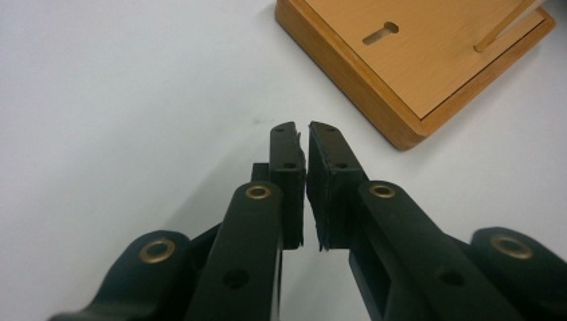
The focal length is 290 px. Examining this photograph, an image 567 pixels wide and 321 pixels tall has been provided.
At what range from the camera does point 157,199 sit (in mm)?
133

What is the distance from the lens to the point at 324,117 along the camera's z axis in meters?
0.171

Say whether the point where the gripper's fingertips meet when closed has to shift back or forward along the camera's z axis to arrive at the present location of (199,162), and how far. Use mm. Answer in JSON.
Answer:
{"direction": "forward", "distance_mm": 37}

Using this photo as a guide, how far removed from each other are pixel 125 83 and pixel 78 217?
0.073 metres

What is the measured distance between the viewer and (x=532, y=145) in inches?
7.70

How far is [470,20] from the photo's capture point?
20.2 centimetres

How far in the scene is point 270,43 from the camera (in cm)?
18.8

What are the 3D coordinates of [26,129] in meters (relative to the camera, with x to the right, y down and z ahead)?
(-0.120, -0.015, 0.134)

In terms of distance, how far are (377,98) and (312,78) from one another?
44 millimetres

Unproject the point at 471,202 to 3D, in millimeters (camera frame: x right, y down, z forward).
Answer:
(108, 24, 166)

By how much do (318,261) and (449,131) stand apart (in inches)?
4.84

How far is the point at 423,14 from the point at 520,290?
0.649 feet

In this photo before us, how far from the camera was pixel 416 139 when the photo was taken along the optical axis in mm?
158

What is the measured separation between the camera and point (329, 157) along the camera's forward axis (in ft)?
0.281

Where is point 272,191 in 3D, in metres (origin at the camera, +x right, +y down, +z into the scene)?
(-0.003, 0.008, 0.075)

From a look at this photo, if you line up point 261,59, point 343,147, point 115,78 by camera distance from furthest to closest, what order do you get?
point 261,59 > point 115,78 > point 343,147

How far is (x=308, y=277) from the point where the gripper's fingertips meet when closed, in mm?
63

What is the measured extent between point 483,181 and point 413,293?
0.527 feet

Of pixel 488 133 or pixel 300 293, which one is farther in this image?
pixel 488 133

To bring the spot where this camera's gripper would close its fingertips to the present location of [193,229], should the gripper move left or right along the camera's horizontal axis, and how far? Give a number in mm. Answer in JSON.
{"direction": "left", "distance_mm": 45}

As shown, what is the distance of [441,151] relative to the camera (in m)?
0.178

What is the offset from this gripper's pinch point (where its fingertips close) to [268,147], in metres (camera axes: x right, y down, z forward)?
(-0.013, -0.002, 0.048)

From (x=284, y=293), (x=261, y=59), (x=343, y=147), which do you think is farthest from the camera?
(x=261, y=59)

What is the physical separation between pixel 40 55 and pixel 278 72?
12.8cm

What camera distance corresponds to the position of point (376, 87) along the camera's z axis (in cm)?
16.1

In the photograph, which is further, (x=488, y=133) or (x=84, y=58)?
(x=488, y=133)
